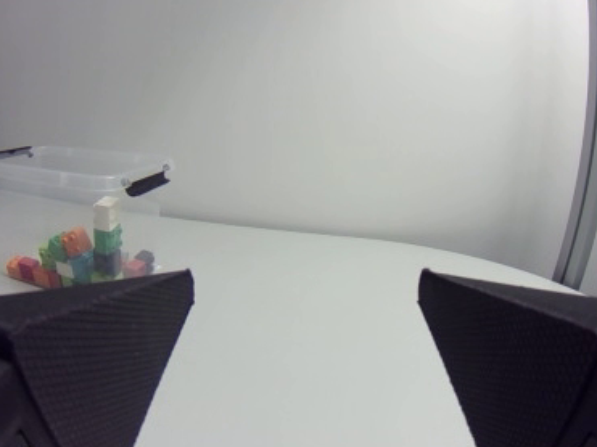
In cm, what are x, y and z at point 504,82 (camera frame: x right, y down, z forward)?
(48.0, -31.8, 70.8)

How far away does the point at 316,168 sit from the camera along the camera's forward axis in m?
0.787

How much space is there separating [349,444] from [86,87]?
902mm

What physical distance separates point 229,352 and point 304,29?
2.107ft

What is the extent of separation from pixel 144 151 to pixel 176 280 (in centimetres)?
77.8

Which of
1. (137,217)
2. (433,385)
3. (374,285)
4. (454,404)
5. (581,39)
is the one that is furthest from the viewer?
(581,39)

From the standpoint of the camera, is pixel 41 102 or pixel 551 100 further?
pixel 41 102

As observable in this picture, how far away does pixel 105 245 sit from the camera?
15.33 inches

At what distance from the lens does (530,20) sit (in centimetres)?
65.4

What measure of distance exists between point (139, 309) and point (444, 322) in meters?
0.083

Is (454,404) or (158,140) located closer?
(454,404)

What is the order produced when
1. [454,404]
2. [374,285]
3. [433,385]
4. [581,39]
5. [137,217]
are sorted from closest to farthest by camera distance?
[454,404] < [433,385] < [137,217] < [374,285] < [581,39]

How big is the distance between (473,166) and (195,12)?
72.7 cm

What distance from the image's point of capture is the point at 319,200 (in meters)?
0.809

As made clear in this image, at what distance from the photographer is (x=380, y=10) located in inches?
26.62

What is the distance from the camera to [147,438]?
24.9cm

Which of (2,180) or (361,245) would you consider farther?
(361,245)

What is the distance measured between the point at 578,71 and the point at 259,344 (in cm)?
96.5

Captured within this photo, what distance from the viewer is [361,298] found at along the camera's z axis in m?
0.533

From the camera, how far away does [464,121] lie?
741 mm

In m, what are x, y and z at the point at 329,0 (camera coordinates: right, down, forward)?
(0.063, -0.473, 0.675)

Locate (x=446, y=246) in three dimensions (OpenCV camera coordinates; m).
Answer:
(0.355, 0.062, 0.832)

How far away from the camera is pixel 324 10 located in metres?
0.682
